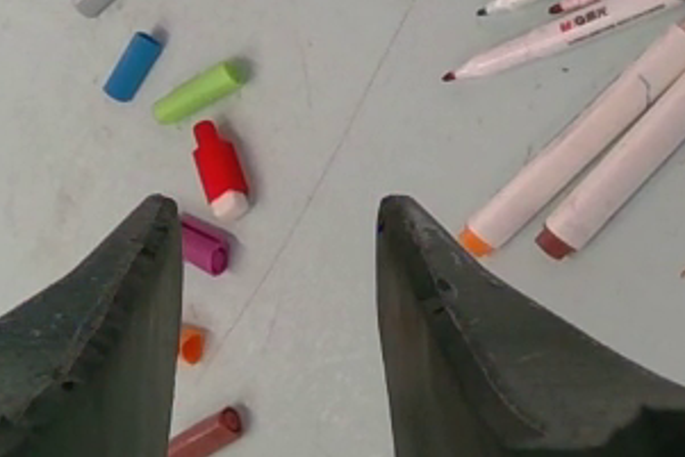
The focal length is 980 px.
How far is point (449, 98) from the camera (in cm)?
33.2
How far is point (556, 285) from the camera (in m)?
0.29
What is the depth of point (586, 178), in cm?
29.8
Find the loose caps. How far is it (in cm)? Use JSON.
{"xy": [196, 92], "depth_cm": 39.2}
